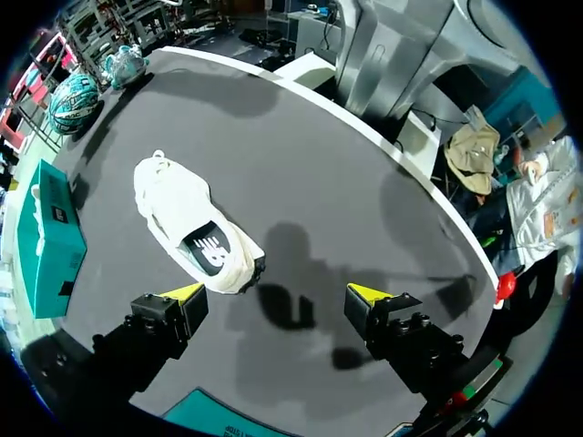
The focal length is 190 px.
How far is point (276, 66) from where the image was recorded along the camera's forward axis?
1279 mm

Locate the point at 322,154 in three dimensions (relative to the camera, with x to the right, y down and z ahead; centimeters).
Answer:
(6.8, -12.1, 34.7)

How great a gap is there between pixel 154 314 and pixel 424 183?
489mm

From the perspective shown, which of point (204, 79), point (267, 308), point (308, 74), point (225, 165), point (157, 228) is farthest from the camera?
point (308, 74)

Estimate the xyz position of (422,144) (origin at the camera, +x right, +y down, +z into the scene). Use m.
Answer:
(0.604, -0.328, 0.652)

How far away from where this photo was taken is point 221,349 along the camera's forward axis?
25.6 centimetres

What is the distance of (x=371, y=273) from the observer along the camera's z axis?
0.300 meters

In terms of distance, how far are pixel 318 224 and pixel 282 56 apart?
6.016 feet

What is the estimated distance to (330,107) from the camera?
38.1cm

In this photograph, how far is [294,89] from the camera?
1.276 feet

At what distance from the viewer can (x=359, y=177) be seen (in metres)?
0.340

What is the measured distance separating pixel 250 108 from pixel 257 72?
0.514ft

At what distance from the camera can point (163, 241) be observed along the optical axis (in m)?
0.211

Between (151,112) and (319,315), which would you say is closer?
(319,315)

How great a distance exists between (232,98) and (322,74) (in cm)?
60.3

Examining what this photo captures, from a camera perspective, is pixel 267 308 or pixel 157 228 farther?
pixel 267 308

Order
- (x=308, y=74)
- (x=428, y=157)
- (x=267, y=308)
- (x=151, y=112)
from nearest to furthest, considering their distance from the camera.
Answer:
(x=267, y=308)
(x=151, y=112)
(x=428, y=157)
(x=308, y=74)

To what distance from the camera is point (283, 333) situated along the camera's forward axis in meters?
0.270

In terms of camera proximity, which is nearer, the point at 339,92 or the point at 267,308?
the point at 267,308

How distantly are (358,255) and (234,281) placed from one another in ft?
0.687

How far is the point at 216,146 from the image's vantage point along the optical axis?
0.338 m

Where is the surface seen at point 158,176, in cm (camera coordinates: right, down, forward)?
(-18.9, -6.3, 23.8)

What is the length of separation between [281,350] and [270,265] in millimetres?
148
